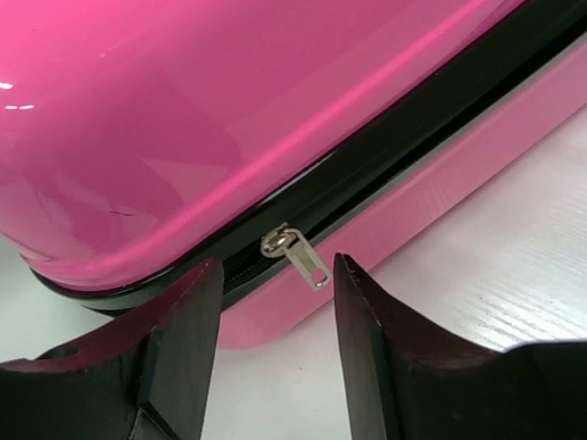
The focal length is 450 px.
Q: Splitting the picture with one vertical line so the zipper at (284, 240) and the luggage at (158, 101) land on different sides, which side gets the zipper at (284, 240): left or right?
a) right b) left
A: a
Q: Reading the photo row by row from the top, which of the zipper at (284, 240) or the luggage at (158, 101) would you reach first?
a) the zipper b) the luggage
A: b
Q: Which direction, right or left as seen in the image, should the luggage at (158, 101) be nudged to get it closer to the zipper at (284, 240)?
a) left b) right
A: b
